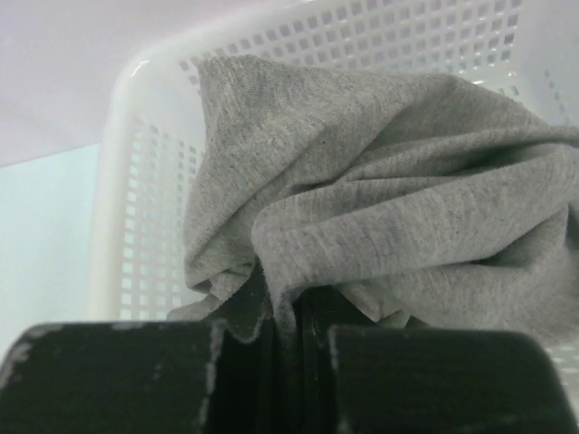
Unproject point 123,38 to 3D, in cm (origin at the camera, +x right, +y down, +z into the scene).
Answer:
(-13.5, -14.4, 27.7)

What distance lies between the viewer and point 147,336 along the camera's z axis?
3.3cm

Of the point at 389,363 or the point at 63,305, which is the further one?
the point at 63,305

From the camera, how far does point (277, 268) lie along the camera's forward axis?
0.099m

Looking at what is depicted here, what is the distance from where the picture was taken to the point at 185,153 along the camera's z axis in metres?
0.310

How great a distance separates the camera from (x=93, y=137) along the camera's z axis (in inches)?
15.72

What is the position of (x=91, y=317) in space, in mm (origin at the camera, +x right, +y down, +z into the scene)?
(-123, 60, 213)

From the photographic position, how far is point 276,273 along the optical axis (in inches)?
3.87

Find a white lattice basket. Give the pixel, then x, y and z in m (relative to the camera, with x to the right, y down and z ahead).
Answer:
(136, 226), at (-0.112, 0.005, 0.250)

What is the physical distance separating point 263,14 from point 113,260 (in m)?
0.201

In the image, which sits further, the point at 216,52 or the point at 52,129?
the point at 52,129

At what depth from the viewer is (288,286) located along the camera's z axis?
3.78 inches

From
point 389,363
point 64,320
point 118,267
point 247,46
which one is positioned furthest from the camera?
point 64,320

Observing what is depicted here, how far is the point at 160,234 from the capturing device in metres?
0.265

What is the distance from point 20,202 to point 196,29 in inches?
13.02

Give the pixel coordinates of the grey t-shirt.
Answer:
(389,172)

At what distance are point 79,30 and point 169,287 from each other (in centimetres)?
20.8

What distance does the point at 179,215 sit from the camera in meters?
0.285

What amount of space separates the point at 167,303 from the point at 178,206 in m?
0.079
